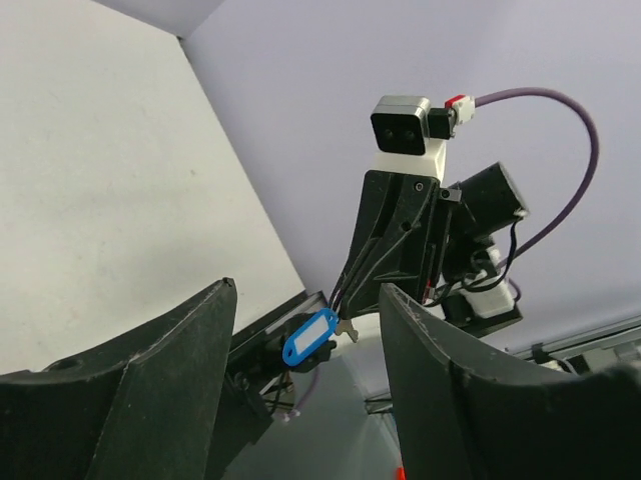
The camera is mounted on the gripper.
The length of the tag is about 4.5 centimetres.
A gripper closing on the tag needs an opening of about 1.6 centimetres.
